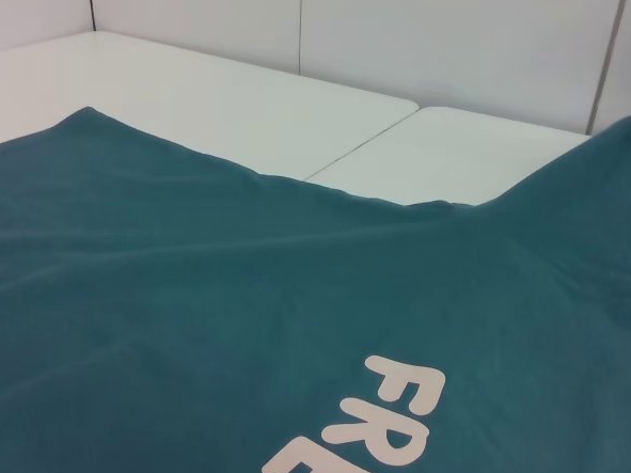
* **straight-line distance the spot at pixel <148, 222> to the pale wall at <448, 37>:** 0.452 m
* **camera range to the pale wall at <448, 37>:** 0.775 m
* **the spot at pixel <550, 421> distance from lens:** 0.337 m
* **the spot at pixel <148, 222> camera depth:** 0.506 m
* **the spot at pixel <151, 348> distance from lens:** 0.377 m
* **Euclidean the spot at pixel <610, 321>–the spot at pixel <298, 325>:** 0.194 m
